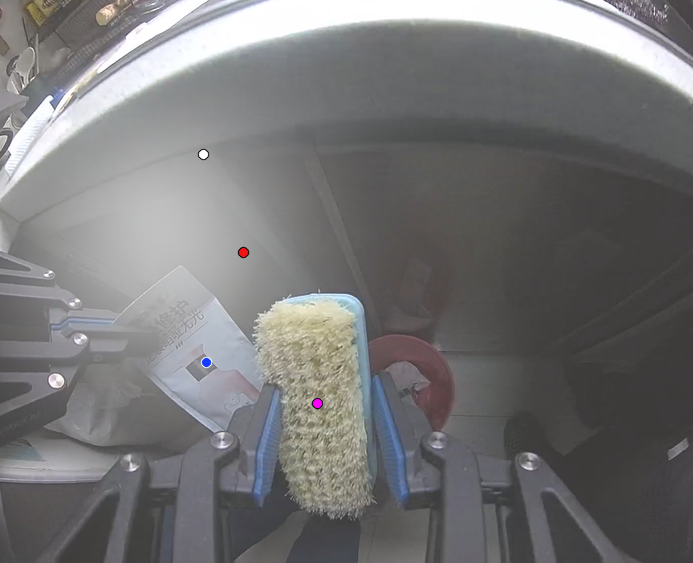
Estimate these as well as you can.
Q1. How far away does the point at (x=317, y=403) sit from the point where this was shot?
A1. 0.095 m.

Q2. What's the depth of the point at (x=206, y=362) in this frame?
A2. 0.151 m.

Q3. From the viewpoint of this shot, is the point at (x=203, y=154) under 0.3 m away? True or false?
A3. True.

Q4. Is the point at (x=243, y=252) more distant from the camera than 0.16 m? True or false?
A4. True.

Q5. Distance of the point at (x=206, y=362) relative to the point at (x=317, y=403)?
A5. 0.088 m.

